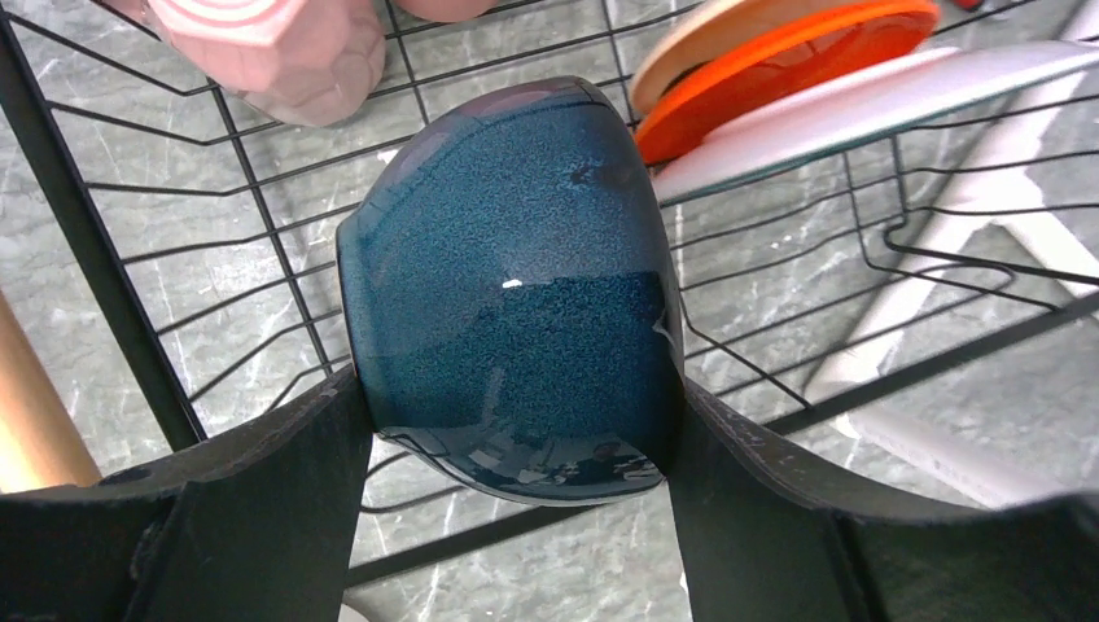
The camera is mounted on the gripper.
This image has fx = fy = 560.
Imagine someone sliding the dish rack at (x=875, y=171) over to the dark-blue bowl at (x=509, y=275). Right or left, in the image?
left
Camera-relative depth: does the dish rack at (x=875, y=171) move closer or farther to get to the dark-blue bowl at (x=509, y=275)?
closer
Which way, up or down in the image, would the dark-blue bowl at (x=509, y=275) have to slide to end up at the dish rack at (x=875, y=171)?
up
